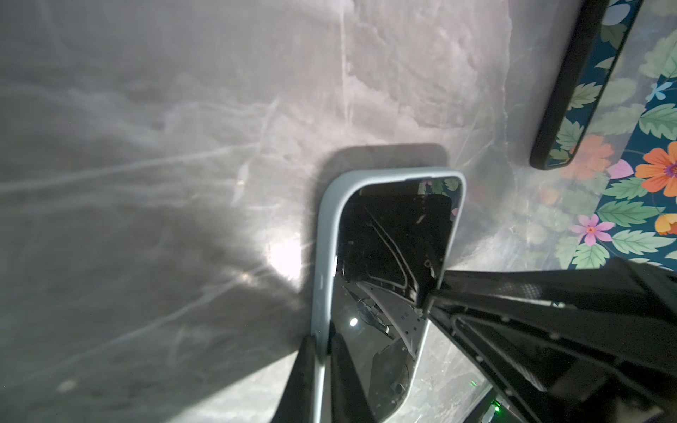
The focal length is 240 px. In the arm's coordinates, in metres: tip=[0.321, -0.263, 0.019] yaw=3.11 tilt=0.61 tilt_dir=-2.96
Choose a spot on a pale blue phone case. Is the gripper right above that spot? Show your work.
Pale blue phone case: at (326, 226)
Where the gripper would land: (322, 349)
Gap right in the picture ≈ 0.001 m
Gap up in the picture ≈ 0.049 m
Picture right, in the arm's axes = (cos(yaw), sin(yaw)) = (cos(3.11), sin(3.11)) = (-1.000, 0.032)
Picture up, in the arm's axes = (-sin(yaw), cos(yaw)) = (-0.032, -1.000)
Move = gap right × picture right + gap up × picture up = 0.001 × (-1.000, 0.032) + 0.049 × (-0.032, -1.000) = (-0.003, -0.049) m
New position = tip + move = (0.321, -0.263) + (-0.003, -0.049) = (0.318, -0.312) m
Length of the move = √((-0.003)² + (-0.049)²) = 0.049 m
Lined up (within 0.02 m)? 0.049 ≥ 0.02, so no
